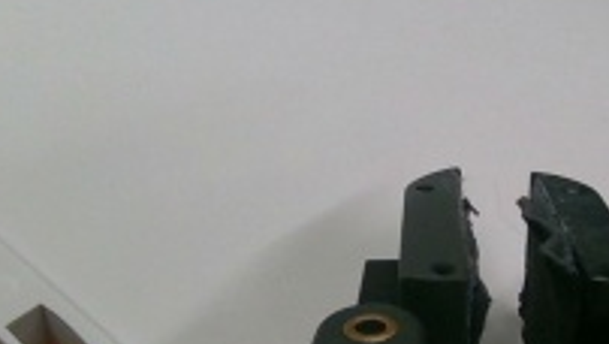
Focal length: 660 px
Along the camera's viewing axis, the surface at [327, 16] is 6.0 in out.
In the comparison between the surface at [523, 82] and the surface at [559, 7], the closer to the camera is the surface at [523, 82].
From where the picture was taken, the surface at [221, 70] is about 5.3 in away.
